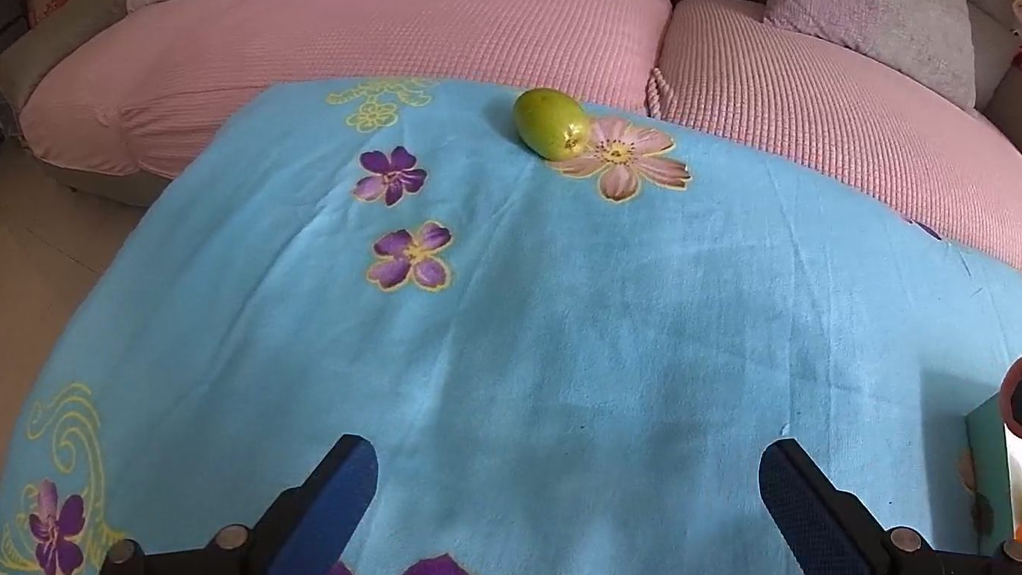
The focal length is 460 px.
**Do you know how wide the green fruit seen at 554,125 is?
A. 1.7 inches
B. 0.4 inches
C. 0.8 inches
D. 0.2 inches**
A

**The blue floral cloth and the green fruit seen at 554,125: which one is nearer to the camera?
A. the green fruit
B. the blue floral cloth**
B

